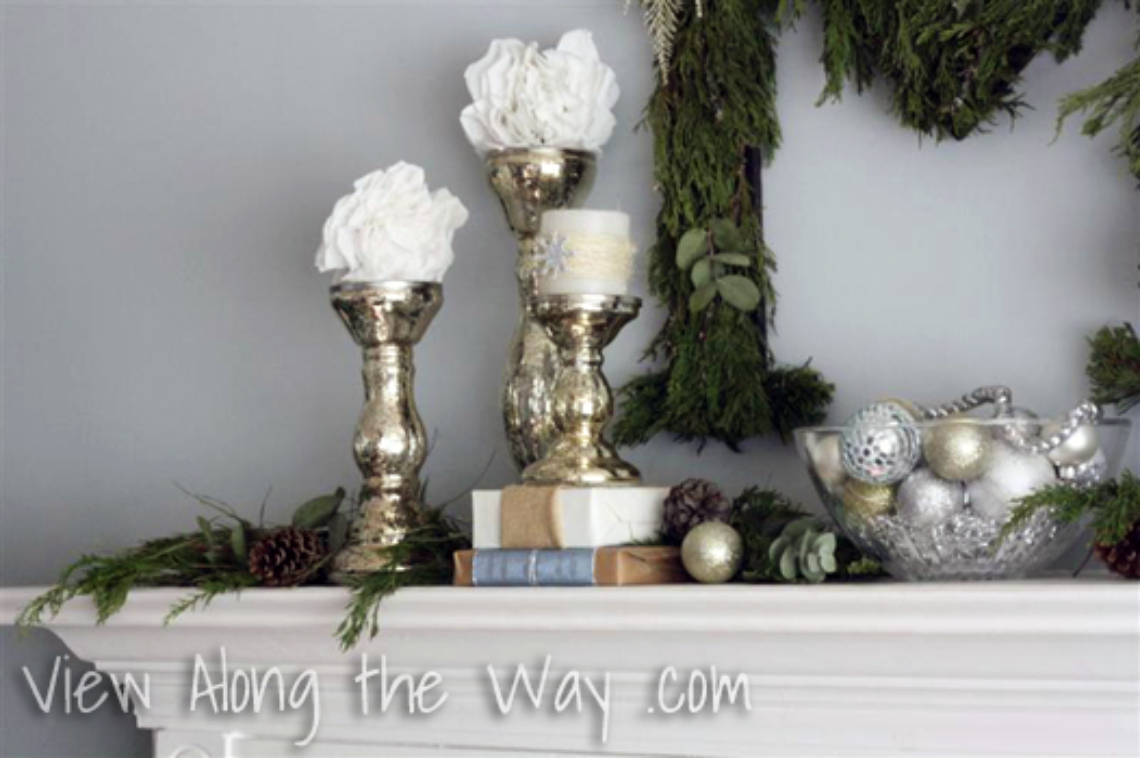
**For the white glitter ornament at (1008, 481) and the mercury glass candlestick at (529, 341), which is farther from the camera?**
The mercury glass candlestick

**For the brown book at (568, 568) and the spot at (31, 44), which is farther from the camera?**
The spot at (31, 44)

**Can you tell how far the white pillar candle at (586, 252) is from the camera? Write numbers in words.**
Two hundred twenty-nine centimetres

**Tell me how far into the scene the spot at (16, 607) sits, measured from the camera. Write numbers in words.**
Two hundred forty-six centimetres

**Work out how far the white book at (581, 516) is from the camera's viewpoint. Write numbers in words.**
Two hundred twenty-three centimetres

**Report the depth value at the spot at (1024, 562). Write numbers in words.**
Two hundred sixteen centimetres

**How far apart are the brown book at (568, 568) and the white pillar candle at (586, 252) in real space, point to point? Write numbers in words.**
Thirty centimetres

